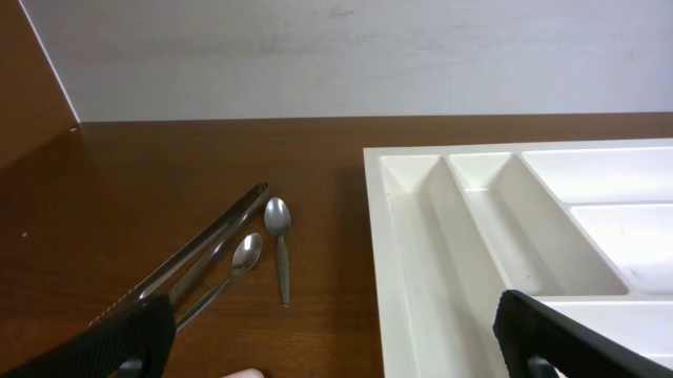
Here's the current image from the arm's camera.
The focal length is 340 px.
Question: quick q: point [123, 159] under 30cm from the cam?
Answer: no

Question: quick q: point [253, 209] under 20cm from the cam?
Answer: no

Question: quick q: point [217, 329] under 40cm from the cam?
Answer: yes

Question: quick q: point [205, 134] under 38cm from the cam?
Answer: no

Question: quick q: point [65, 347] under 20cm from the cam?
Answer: yes

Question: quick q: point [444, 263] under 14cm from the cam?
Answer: no

